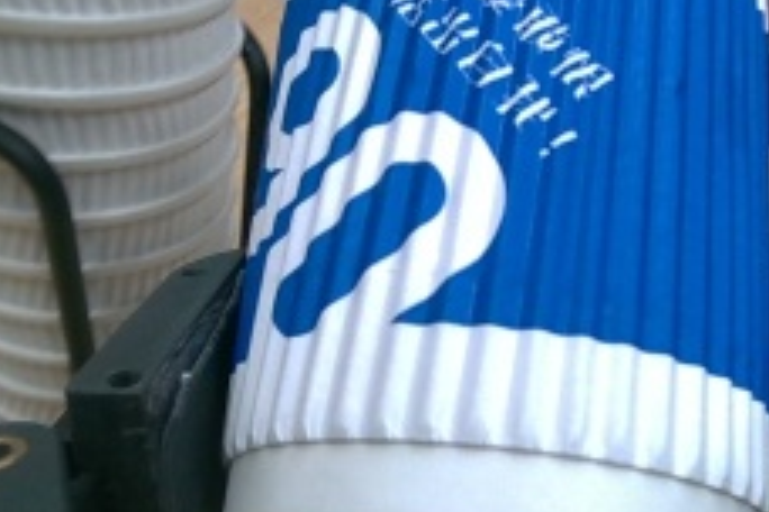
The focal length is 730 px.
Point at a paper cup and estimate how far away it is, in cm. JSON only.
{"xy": [504, 429], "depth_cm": 5.8}
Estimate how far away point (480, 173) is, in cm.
6.5
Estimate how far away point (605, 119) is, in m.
0.067
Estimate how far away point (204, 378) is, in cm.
7.5
